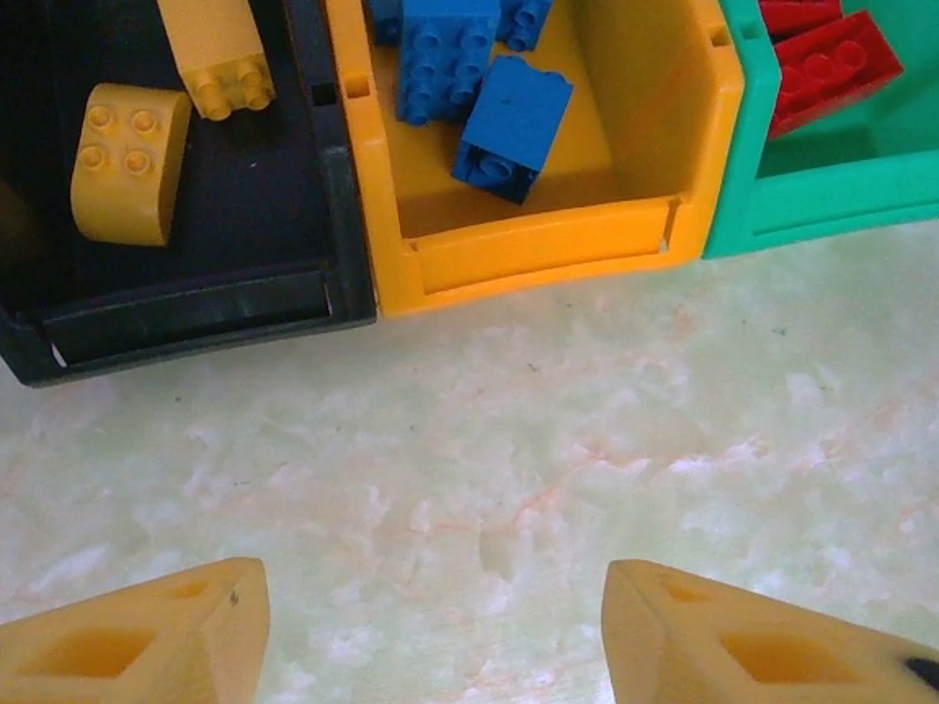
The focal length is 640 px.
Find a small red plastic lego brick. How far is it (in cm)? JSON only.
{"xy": [843, 61], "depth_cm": 26.2}
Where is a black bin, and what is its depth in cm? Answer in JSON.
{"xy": [12, 40], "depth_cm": 23.0}
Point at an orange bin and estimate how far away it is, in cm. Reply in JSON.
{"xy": [490, 244], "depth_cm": 21.5}
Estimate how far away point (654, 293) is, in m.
0.264
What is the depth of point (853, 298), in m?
0.270
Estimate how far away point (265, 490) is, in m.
0.239
